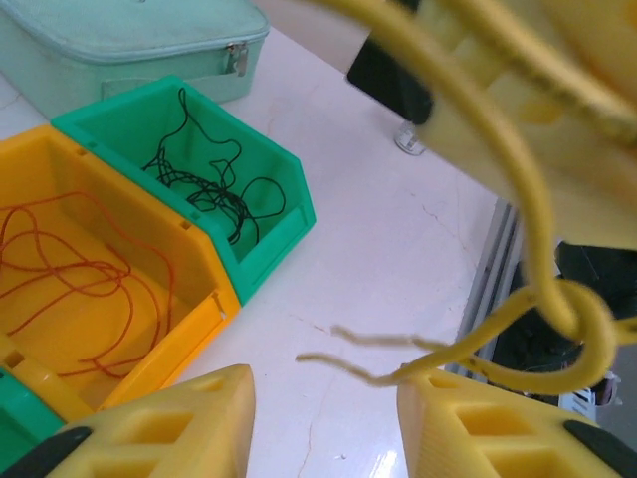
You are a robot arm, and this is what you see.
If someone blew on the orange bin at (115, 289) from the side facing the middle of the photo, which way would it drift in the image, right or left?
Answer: Left
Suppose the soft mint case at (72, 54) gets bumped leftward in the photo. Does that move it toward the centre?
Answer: No
